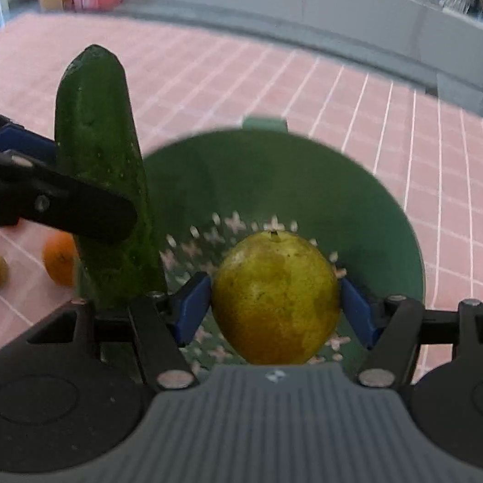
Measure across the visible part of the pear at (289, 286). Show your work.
True span ≈ 5.3 cm
Edge pixels: (229, 343), (323, 255)
Span in pixels = sqrt((323 - 229)^2 + (343 - 255)^2) = 129 px
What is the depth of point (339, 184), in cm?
23.5
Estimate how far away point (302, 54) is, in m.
0.48
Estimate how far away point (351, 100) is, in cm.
42.0
